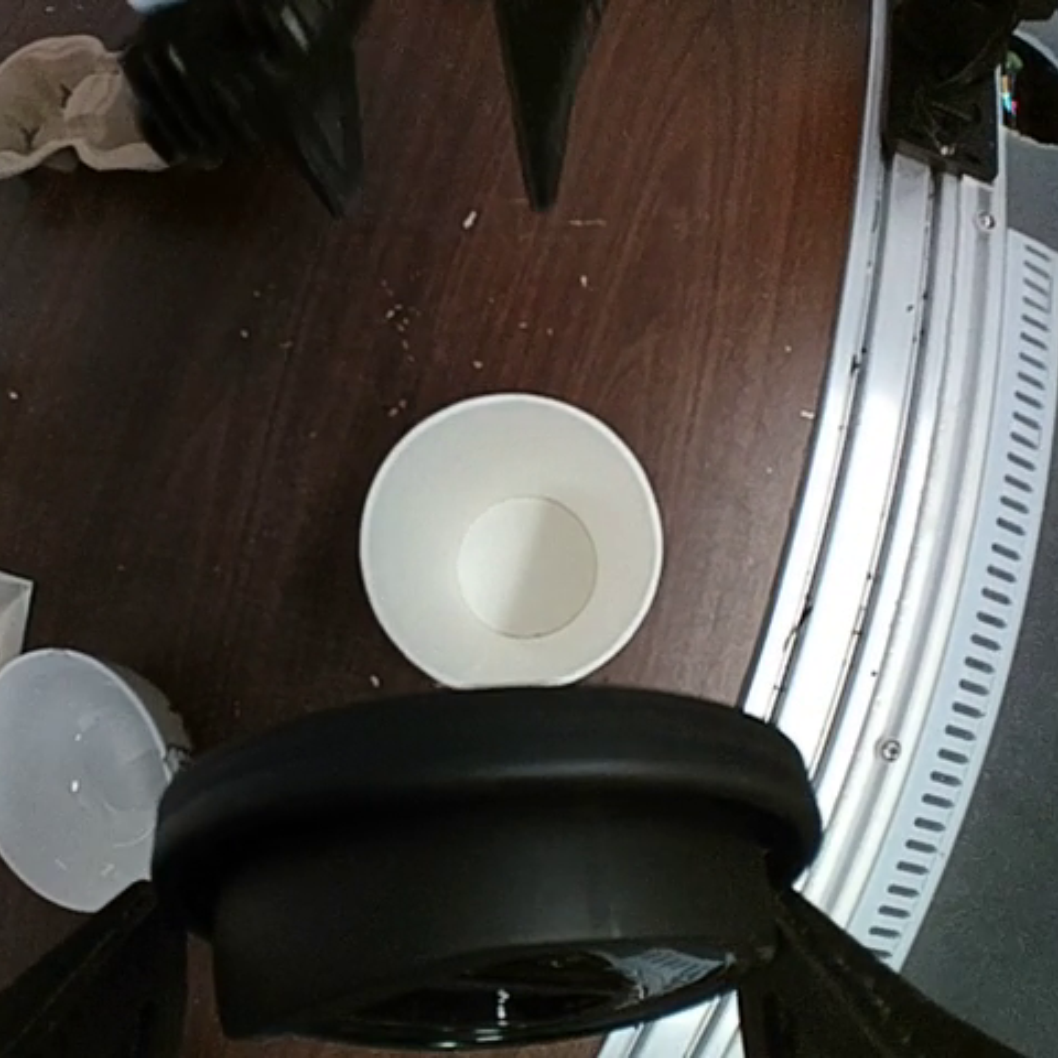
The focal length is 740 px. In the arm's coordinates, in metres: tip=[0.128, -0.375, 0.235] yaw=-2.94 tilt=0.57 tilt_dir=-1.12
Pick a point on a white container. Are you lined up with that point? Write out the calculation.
White container: at (510, 523)
Going straight down, the gripper lands at: (542, 736)
Error right in the picture ≈ -0.014 m
Error up in the picture ≈ 0.092 m
Picture right, in the arm's axes = (cos(yaw), sin(yaw)) = (cos(-2.94), sin(-2.94)) = (-0.980, -0.200)
Picture up, in the arm's axes = (-sin(yaw), cos(yaw)) = (0.200, -0.980)
Move = error right × picture right + error up × picture up = -0.014 × (-0.980, -0.200) + 0.092 × (0.200, -0.980) = (0.032, -0.087) m
New position = tip + move = (0.128, -0.375) + (0.032, -0.087) = (0.160, -0.462) m
Length of the move = √(0.032² + (-0.087)²) = 0.093 m
Lined up (within 0.02 m)? 0.093 ≥ 0.02, so no
